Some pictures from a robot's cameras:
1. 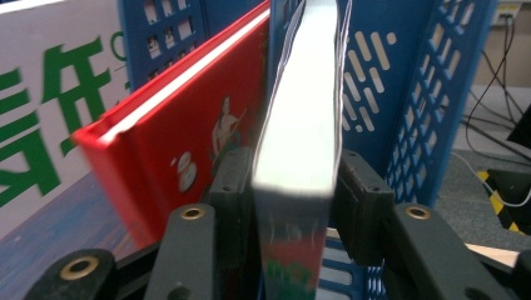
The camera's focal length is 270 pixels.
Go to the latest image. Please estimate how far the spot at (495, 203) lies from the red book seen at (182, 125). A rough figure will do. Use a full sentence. A straight line from the spot at (495, 203) to the red book seen at (182, 125) would be 145 cm long.
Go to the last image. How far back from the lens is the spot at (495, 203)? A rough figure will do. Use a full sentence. Looking through the camera, the spot at (495, 203) is about 112 cm away.
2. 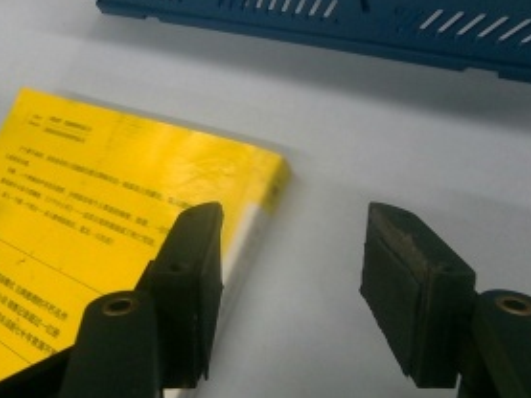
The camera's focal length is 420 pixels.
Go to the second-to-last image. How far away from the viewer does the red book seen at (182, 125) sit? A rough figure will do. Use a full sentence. The distance from the camera to the red book seen at (182, 125) is 8 cm.
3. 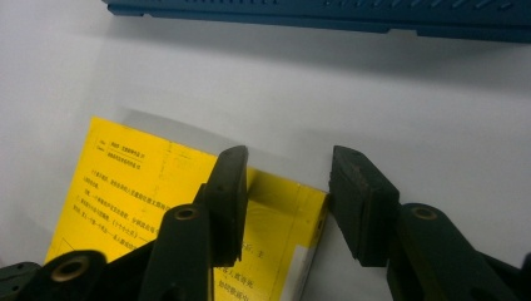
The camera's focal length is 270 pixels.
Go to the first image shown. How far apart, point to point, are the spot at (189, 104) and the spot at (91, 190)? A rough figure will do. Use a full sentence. Measured in 3D, the distance from the spot at (189, 104) to the spot at (91, 190) is 10 cm.
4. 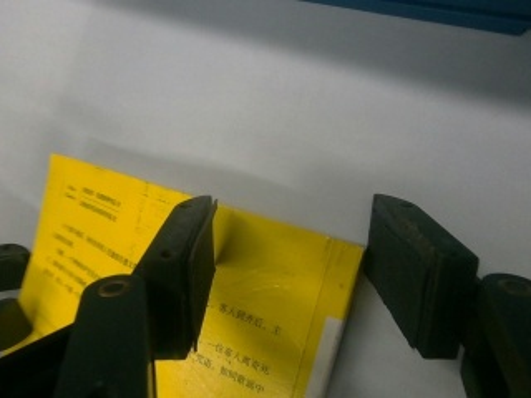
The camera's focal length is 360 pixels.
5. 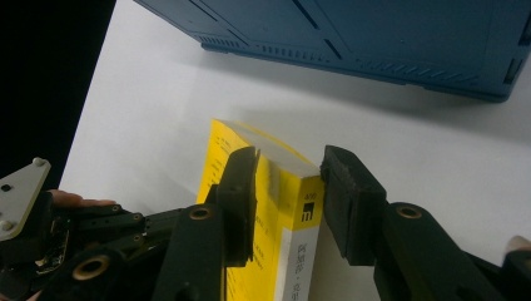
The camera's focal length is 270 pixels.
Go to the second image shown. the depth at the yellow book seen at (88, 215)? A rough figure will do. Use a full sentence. The range from the camera to the yellow book seen at (88, 215) is 17 cm.
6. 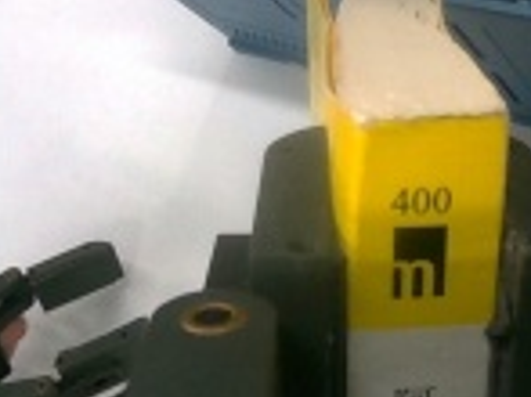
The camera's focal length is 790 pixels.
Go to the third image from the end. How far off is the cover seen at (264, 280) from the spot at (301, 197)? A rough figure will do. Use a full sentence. Measured point to point, the spot at (301, 197) and the cover seen at (264, 280) are 3 cm apart.
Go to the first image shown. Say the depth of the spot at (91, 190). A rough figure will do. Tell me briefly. The spot at (91, 190) is at a depth of 14 cm.
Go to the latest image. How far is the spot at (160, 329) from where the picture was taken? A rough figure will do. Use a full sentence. Looking through the camera, the spot at (160, 329) is about 7 cm away.
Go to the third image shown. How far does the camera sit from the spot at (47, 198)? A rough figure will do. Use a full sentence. Seen from the camera, the spot at (47, 198) lies at a depth of 20 cm.
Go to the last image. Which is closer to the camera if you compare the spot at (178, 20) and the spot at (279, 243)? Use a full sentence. Depth-wise, of the spot at (178, 20) and the spot at (279, 243), the nearer is the spot at (279, 243).
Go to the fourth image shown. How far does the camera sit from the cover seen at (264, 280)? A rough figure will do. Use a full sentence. The cover seen at (264, 280) lies at roughly 12 cm from the camera.
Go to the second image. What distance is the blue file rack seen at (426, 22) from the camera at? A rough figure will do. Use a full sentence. Along the camera's viewing axis, the blue file rack seen at (426, 22) is 14 cm out.
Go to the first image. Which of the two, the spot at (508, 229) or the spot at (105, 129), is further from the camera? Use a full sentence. As for the spot at (508, 229) and the spot at (105, 129), the farther away is the spot at (508, 229).
